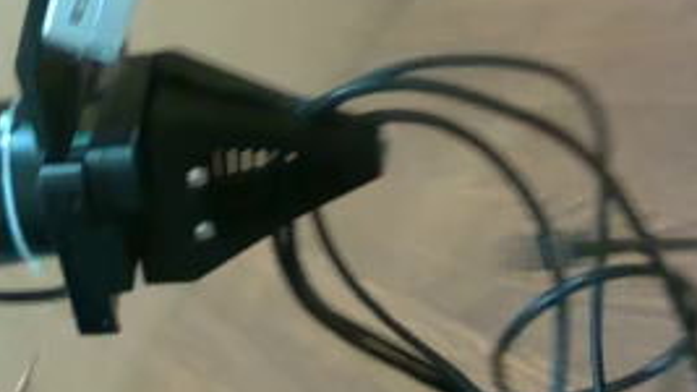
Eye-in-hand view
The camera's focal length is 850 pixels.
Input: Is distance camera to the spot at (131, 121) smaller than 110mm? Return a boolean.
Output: false
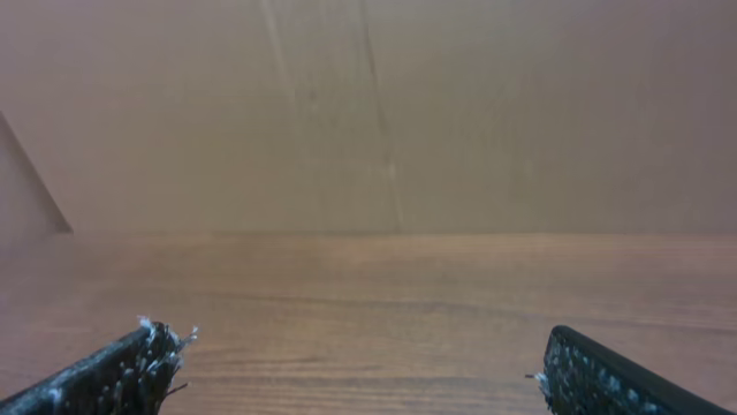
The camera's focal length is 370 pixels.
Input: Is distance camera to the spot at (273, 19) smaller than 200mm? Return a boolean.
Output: false
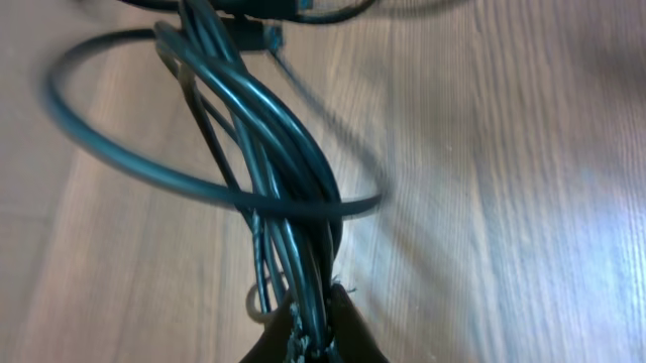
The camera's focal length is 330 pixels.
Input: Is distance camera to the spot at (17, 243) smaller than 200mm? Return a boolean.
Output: false
